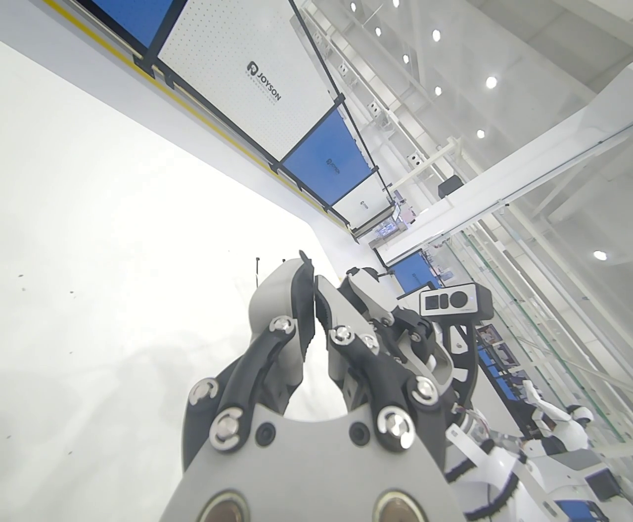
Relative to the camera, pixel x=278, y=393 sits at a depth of 3.4 in.
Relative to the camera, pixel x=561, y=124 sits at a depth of 94.9 in.
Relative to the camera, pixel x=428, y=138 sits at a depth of 161.9 in.
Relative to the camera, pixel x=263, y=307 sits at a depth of 4.0 in.
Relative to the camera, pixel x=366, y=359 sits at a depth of 3.2 in.
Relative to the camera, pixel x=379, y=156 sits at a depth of 168.5 in.
